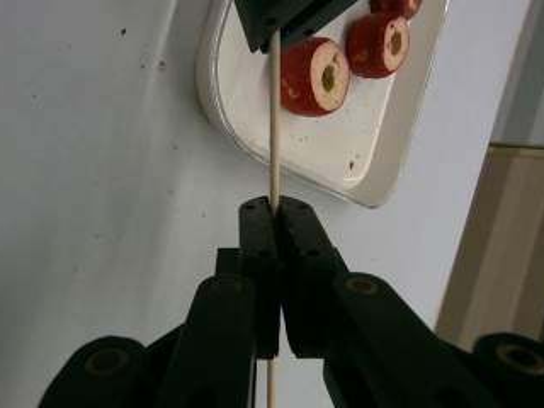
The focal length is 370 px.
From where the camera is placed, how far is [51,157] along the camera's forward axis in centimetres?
9.5

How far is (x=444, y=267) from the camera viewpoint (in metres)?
0.40

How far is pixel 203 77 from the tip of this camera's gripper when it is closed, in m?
0.05

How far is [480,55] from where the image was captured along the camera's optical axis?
34.7 centimetres

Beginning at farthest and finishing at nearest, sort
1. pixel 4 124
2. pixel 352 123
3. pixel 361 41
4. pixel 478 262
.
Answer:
pixel 478 262 > pixel 352 123 > pixel 361 41 > pixel 4 124

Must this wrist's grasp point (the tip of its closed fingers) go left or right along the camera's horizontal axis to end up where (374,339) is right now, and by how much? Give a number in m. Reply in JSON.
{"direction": "right", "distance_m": 0.016}

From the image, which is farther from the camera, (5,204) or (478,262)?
(478,262)

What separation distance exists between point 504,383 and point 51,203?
4.17 inches

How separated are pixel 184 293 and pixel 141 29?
0.09 meters

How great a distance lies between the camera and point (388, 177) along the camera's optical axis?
22.0 cm

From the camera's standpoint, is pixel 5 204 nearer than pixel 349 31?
Yes

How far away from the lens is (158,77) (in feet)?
0.38

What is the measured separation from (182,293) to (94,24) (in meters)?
0.10

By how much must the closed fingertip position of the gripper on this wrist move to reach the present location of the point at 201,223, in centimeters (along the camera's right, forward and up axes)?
(-2.6, 2.8, 0.1)

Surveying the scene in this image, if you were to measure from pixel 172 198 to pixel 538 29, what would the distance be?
1.72 meters

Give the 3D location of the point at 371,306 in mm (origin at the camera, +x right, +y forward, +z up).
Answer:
(17, 64, -17)

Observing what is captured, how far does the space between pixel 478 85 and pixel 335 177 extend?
0.24 m

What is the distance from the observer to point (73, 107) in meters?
0.10

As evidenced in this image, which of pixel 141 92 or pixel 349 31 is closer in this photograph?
pixel 141 92

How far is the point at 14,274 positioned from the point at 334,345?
85 millimetres

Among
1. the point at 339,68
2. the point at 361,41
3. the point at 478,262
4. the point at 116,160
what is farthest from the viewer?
the point at 478,262

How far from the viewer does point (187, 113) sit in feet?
0.41

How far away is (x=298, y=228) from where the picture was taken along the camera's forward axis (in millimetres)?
86

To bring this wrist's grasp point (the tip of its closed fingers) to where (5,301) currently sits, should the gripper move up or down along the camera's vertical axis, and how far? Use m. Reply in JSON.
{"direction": "down", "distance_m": 0.018}

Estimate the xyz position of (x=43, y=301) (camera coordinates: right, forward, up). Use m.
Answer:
(-0.066, 0.101, -0.028)

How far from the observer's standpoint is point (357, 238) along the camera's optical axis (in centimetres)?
24.1

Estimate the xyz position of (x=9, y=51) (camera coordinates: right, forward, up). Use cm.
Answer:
(-6.4, 8.3, 3.7)
